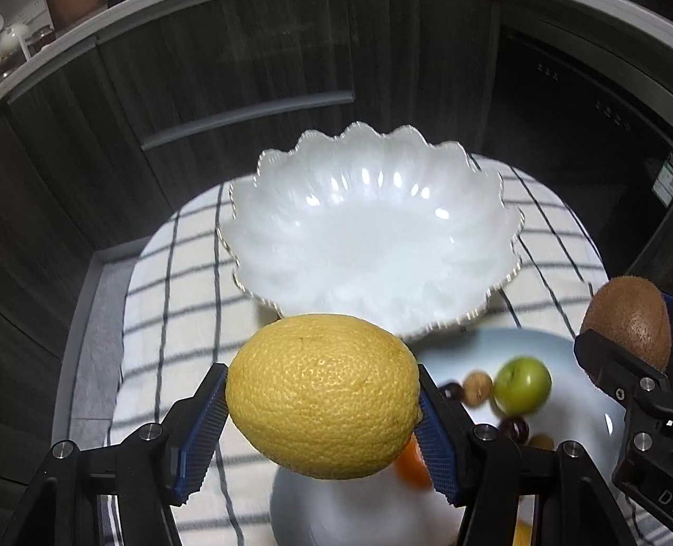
Input: Does the gap between the lens and the white scalloped bowl at (373,234) exceed 20 centimetres?
Output: Yes.
Input: distance from the mandarin at (412,464) to point (242,71)? No need to be exact. Write numbers in words.
Output: Eighty-three centimetres.
Input: The pale blue plate at (347,533) is less than 8.9 centimetres from camera, true?
Output: No.
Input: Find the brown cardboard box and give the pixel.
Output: Not in view.
